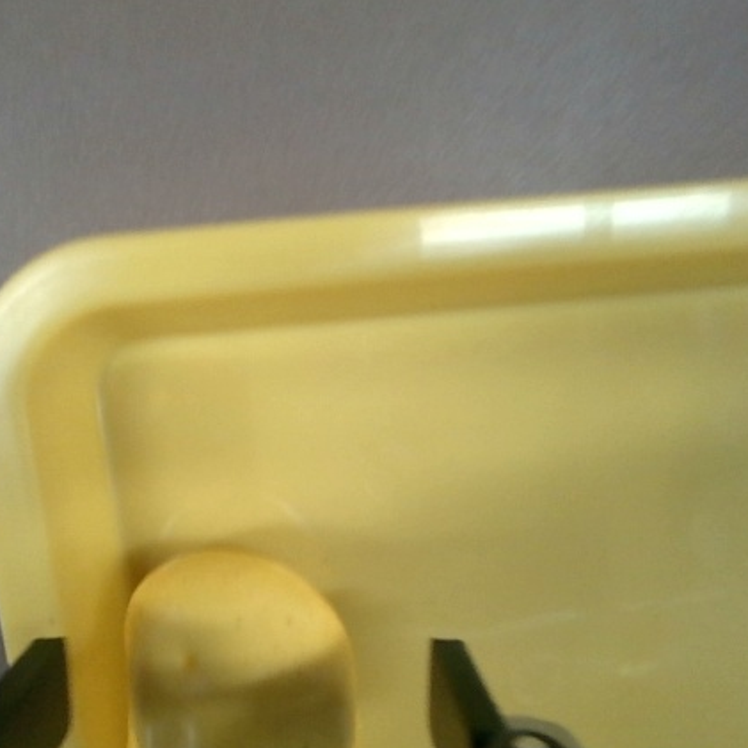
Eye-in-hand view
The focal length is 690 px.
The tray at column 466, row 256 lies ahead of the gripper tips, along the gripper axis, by 0.8 centimetres.
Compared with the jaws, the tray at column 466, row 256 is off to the right.
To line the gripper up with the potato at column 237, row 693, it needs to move 0.3 centimetres left.
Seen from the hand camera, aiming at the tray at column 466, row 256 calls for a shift up.
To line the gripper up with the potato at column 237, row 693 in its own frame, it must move 0.1 centimetres down.
